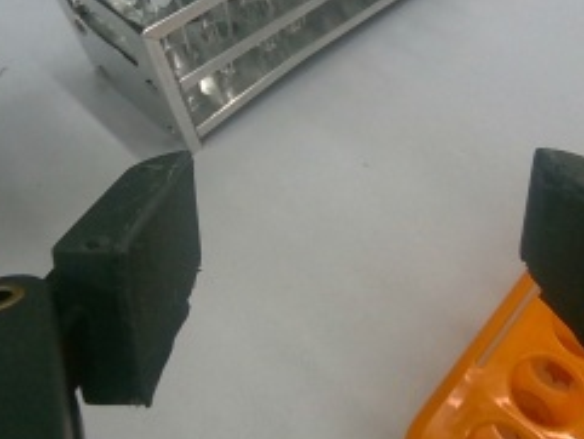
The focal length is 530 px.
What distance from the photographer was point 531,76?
0.27m

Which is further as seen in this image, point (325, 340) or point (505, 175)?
point (505, 175)

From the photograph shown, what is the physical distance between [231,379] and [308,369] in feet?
0.09

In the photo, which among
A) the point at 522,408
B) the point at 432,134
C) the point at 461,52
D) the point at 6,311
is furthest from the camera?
the point at 461,52

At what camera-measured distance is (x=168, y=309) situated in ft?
0.28

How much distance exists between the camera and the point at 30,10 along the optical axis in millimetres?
362

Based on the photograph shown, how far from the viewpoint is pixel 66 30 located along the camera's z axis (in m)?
0.34

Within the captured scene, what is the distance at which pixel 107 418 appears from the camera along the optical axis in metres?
0.20

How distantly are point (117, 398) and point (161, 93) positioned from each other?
18.4cm

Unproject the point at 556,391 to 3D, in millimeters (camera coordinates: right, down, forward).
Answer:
(69, 45, 136)

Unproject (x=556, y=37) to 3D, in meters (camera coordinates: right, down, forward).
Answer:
(0.148, -0.102, 0.280)

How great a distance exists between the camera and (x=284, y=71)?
275 mm

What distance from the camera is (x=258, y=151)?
0.857ft

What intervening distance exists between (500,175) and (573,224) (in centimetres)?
15.8

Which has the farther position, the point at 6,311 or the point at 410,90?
the point at 410,90

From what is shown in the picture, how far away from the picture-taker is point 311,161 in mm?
253

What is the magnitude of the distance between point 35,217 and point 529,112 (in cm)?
24.4

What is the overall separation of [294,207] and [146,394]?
0.17 m

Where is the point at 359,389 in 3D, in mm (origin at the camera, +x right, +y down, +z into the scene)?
(24, 60, 189)

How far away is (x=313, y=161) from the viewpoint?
25.3cm

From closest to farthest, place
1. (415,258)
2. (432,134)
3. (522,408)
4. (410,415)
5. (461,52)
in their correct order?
(522,408) < (410,415) < (415,258) < (432,134) < (461,52)

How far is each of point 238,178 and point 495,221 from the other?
0.12 meters
